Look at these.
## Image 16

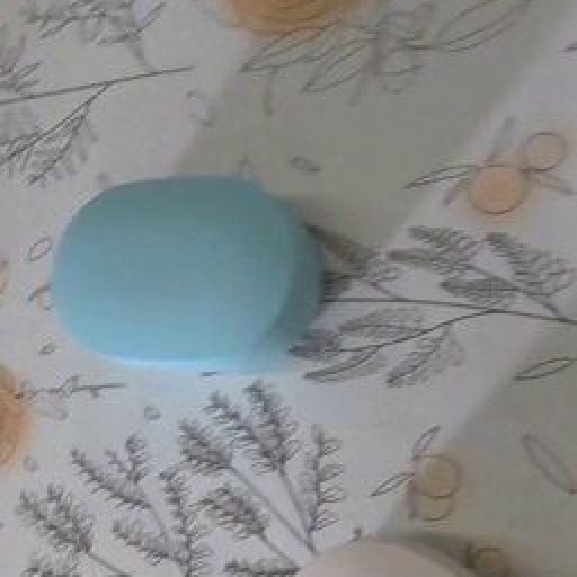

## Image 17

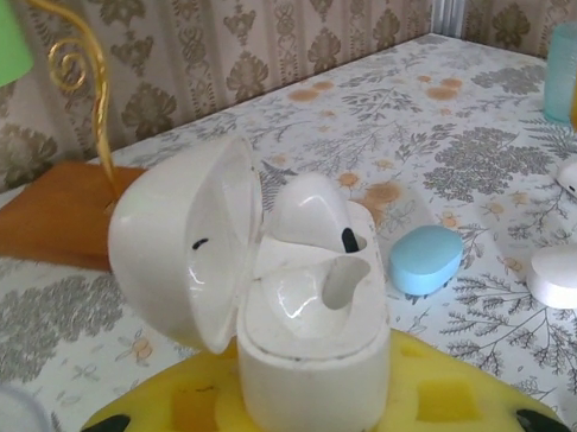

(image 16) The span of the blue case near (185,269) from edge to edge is 0.041 metres.
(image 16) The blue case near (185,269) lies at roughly 0.182 metres from the camera.
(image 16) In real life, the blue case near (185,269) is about 0.060 metres long.
